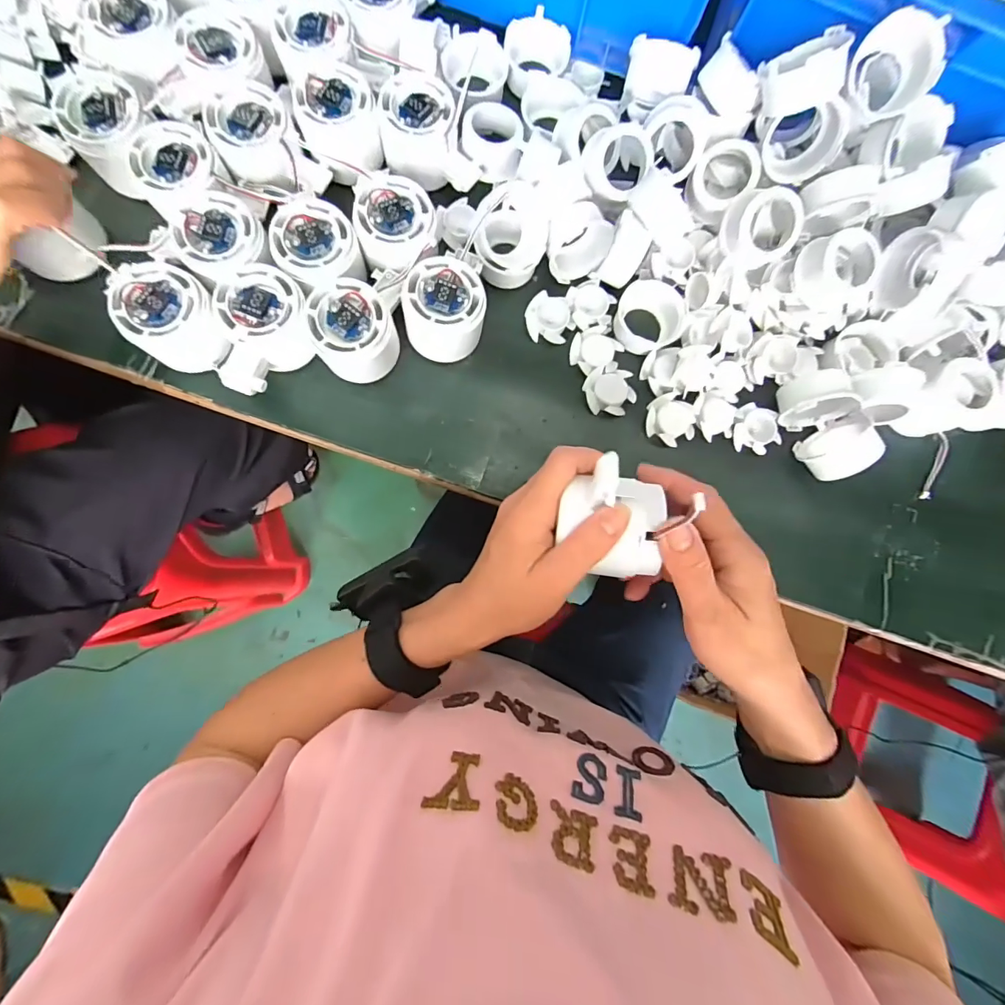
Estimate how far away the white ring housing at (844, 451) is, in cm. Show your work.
Opposite edges: (809, 471), (873, 425)
Actual size ≈ 6.3 cm
Size in pixels = √((873 - 809)² + (471 - 425)²) = 79 px
Focal length ≈ 450 px
Distance = focal length × actual size / size in pixels = 450 × 6.3 / 79 = 35.9 cm
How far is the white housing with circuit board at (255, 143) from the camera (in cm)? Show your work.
Opposite edges: (253, 80), (253, 184)
Actual size ≈ 7.7 cm
Size in pixels = 184 - 80 = 104 px
Distance = focal length × actual size / size in pixels = 450 × 7.7 / 104 = 33.3 cm
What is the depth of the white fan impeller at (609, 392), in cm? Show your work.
Opposite edges: (613, 361), (613, 416)
Actual size ≈ 4.4 cm
Size in pixels = 416 - 361 = 55 px
Distance = focal length × actual size / size in pixels = 450 × 4.4 / 55 = 36.0 cm
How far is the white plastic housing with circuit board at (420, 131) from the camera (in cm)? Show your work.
Opposite edges: (419, 73), (408, 178)
Actual size ≈ 8.1 cm
Size in pixels = √((419 - 408)² + (178 - 73)²) = 106 px
Distance = focal length × actual size / size in pixels = 450 × 8.1 / 106 = 34.4 cm
